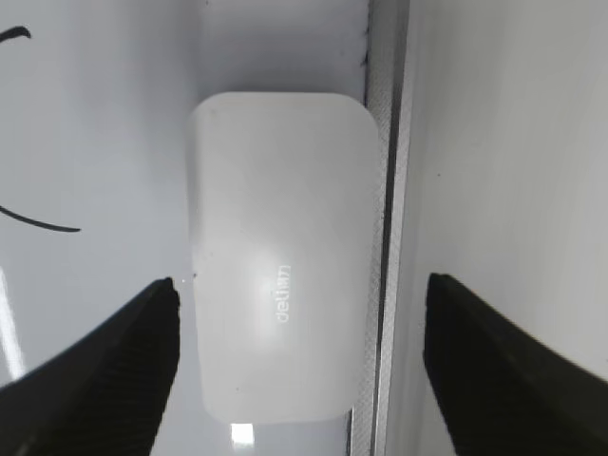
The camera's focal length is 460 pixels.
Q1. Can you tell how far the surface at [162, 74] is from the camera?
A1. 17.6 centimetres

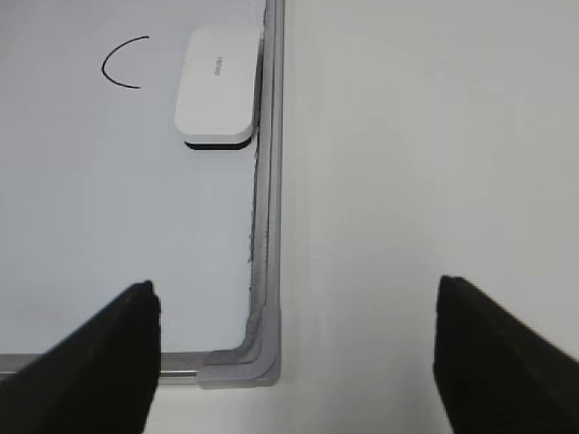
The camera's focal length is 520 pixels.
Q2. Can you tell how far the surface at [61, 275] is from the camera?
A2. 36.5 centimetres

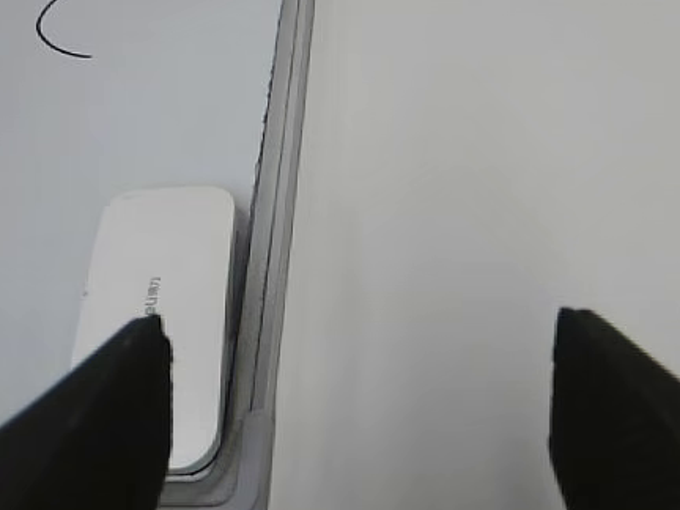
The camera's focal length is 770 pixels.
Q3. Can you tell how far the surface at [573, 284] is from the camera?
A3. 36.4 centimetres

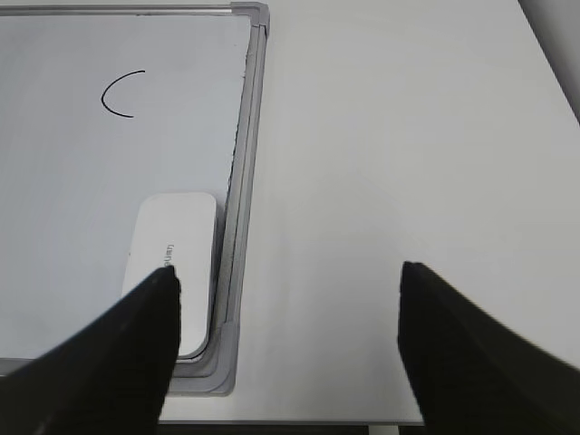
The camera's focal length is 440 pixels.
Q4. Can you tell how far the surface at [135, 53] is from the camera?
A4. 51.9 centimetres

